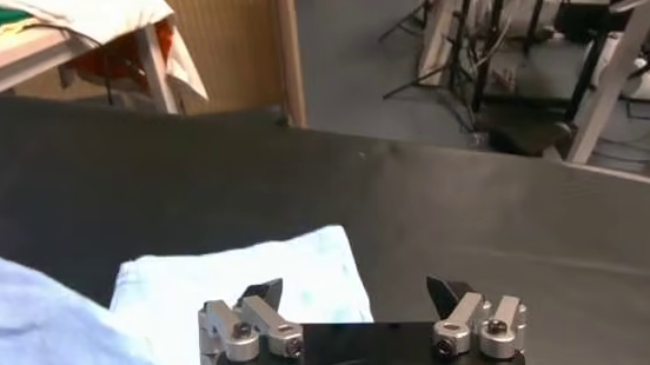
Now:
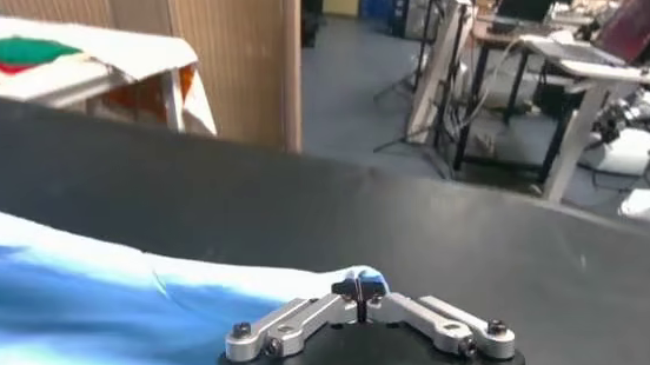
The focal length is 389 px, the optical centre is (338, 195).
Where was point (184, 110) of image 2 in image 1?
[167, 73]
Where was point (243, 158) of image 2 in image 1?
[222, 142]
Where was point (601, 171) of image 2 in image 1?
[636, 99]
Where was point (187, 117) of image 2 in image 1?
[172, 81]
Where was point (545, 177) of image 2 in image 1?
[575, 113]
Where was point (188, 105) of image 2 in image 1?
[171, 67]
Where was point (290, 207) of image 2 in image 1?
[286, 214]
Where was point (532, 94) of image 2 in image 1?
[554, 18]
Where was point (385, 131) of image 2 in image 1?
[394, 75]
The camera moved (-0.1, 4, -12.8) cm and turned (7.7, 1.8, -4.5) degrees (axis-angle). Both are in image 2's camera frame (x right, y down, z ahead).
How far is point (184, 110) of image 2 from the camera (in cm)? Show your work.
Match in image 1: (167, 73)
Lens distortion: small
Without the rotation = (167, 73) rotated by (-7.7, -1.8, 4.5) degrees = (166, 114)
Disparity in x = 166 - 184 = -18 px
Pixels from centre = 166 - 338 = -172 px
Depth = (focal length * move right - pixels from centre * move ahead) / disparity = (389 * (-0.1) - (-172) * (-12.8)) / (-18) = (-38.9 - 2201.6) / (-18) = -2240.5 / (-18) = 124.5 cm
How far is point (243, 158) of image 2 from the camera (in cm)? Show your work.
Match in image 1: (222, 142)
Lens distortion: small
Without the rotation = (222, 142) rotated by (-7.7, -1.8, 4.5) degrees = (212, 185)
Disparity in x = 212 - 243 = -31 px
Pixels from centre = 212 - 338 = -126 px
Depth = (focal length * move right - pixels from centre * move ahead) / disparity = (389 * (-0.1) - (-126) * (-12.8)) / (-31) = (-38.9 - 1612.8) / (-31) = -1651.7 / (-31) = 53.3 cm
